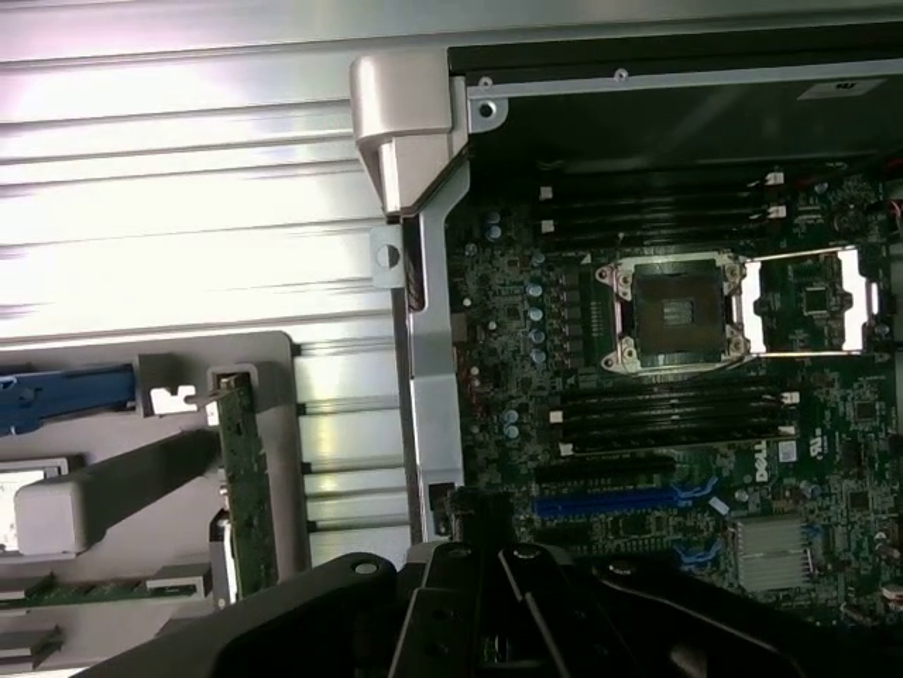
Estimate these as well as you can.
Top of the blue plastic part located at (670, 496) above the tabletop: 3.2 cm
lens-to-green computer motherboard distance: 35.4 cm
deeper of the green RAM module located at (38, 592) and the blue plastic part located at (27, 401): The green RAM module
